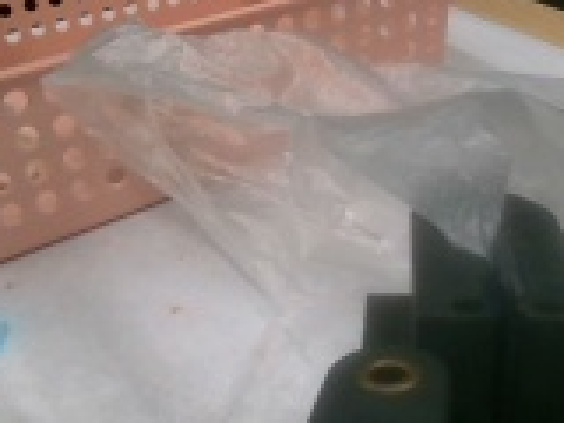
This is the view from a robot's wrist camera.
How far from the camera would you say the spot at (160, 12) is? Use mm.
539 mm
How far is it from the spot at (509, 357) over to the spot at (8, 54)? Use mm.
470 mm
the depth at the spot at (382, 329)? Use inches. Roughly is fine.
3 in
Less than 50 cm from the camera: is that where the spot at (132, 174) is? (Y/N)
Y
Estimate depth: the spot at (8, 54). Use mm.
497 mm
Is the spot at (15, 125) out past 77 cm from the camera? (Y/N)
N
